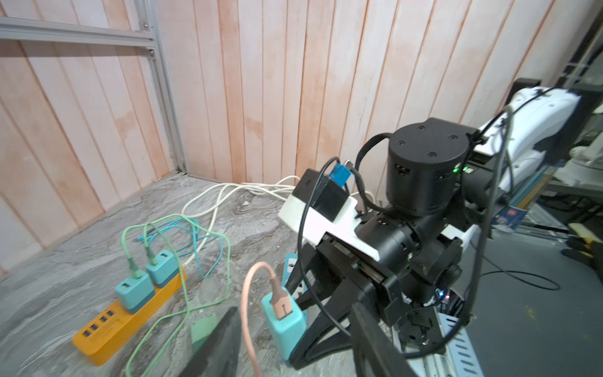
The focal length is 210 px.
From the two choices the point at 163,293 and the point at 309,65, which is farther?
the point at 309,65

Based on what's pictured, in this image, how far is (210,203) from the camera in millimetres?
610

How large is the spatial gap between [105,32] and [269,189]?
516 mm

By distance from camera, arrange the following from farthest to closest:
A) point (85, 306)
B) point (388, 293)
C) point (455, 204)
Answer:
point (85, 306), point (455, 204), point (388, 293)

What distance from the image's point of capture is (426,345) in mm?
339

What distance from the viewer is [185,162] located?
2.565 feet

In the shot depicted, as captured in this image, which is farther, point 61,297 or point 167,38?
point 167,38

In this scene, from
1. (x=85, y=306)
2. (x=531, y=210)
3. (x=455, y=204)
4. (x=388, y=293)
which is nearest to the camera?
(x=388, y=293)

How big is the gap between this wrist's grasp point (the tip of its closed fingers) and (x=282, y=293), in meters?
0.077

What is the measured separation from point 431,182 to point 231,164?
0.672 m

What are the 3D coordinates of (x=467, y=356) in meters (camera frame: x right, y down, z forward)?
(0.272, 0.243, 0.334)

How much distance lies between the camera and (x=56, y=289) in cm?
37.8

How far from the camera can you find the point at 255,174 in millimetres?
745

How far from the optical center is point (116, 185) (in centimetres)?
59.0

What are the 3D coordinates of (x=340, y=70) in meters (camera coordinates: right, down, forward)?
(0.114, -0.292, 0.541)

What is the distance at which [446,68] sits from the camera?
0.489 metres

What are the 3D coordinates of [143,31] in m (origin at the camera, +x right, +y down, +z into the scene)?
(-0.412, -0.408, 0.569)

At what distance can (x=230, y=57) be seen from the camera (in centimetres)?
58.4

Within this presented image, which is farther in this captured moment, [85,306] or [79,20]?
[79,20]

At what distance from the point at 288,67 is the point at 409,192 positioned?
50.6 centimetres

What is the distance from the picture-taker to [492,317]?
0.390 metres

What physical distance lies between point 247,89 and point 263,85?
0.054 meters

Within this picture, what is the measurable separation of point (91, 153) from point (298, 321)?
64.4 centimetres

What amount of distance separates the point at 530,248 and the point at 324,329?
27.70 inches

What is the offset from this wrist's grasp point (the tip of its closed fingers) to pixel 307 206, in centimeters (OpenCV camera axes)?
(0.8, -4.1, 5.4)

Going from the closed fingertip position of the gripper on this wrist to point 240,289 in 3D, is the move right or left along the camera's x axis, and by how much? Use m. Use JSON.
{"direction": "left", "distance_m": 0.106}

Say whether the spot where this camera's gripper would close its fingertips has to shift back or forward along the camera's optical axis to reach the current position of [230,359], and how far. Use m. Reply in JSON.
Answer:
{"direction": "back", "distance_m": 0.018}
